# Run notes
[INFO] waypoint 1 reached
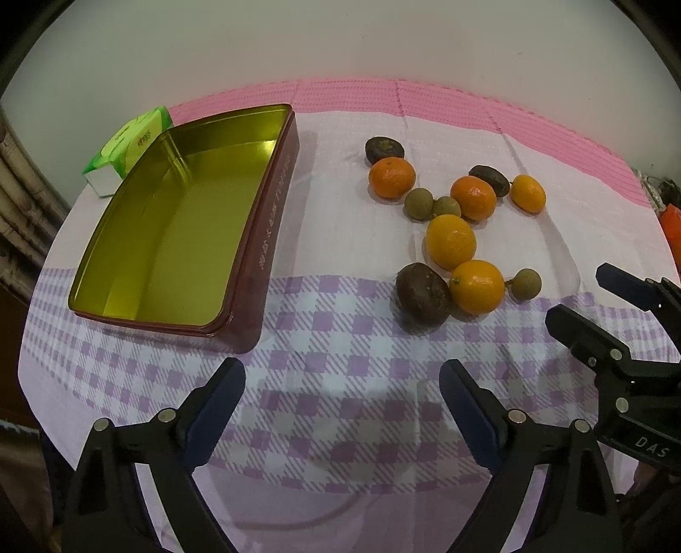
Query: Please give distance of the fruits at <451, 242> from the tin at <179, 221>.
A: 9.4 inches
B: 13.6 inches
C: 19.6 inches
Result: A: 9.4 inches
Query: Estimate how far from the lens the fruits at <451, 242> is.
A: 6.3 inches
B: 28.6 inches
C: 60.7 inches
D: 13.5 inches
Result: A: 6.3 inches
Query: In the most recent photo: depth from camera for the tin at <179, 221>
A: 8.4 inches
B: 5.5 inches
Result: A: 8.4 inches
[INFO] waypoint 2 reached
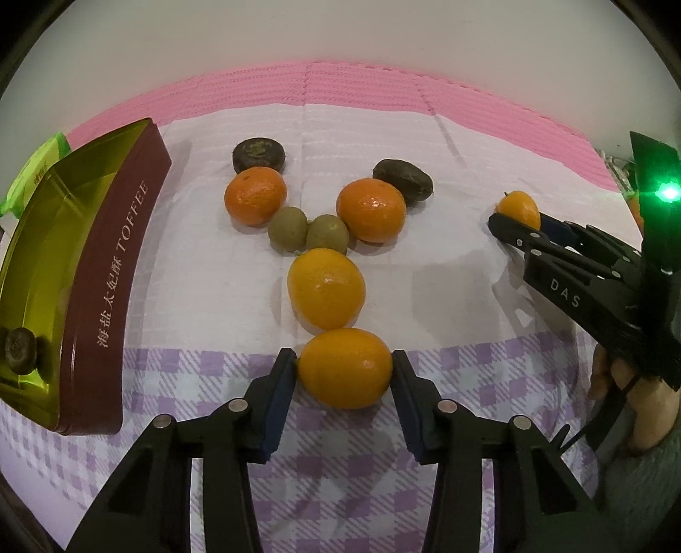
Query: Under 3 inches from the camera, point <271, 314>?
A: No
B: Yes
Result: A: No
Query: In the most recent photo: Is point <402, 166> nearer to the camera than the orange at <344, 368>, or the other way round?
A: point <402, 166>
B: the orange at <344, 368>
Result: B: the orange at <344, 368>
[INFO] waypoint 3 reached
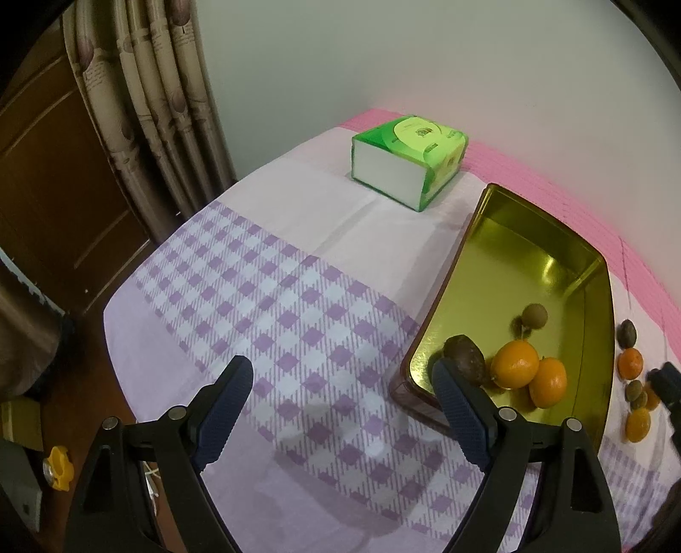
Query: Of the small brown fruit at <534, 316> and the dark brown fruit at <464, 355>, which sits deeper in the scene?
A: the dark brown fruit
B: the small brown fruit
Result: B: the small brown fruit
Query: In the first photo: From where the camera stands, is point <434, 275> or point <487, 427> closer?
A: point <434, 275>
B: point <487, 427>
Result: B: point <487, 427>
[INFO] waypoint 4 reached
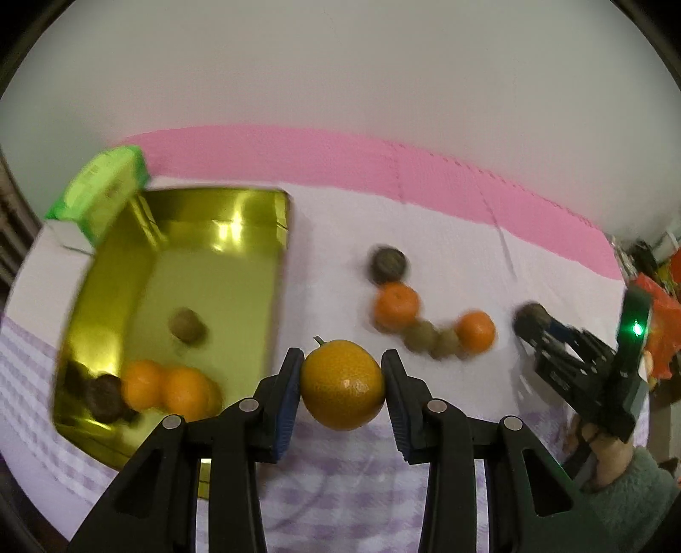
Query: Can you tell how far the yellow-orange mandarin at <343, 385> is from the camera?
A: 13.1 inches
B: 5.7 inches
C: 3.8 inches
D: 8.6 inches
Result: C: 3.8 inches
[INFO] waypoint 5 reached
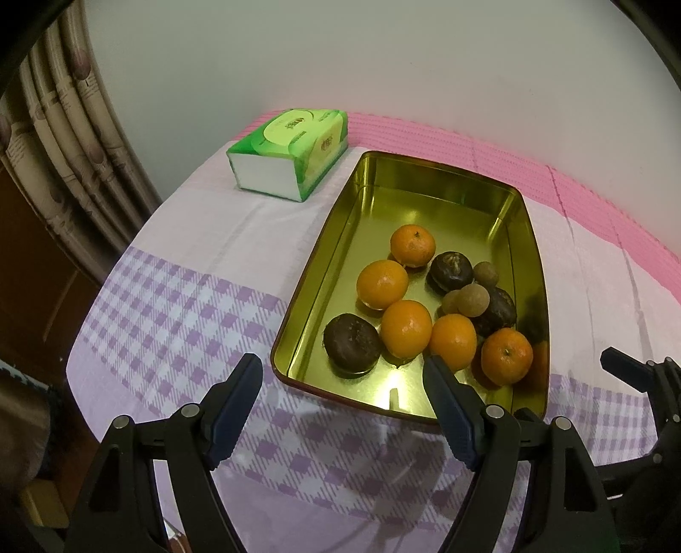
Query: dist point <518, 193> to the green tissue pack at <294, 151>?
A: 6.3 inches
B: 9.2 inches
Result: B: 9.2 inches
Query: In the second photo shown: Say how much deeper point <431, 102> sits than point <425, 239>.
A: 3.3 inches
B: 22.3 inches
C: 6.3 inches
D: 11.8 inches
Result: A: 3.3 inches
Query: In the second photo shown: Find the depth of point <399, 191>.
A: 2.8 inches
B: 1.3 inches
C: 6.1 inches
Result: C: 6.1 inches
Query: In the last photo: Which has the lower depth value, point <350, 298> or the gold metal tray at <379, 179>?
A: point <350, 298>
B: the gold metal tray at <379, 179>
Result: A: point <350, 298>
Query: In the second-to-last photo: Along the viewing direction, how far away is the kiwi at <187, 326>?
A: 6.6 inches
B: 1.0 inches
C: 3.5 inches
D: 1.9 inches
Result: A: 6.6 inches
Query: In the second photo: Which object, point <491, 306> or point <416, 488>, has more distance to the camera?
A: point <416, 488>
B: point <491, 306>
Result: B: point <491, 306>
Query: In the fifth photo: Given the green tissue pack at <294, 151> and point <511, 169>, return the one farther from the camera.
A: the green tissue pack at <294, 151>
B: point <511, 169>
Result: B: point <511, 169>
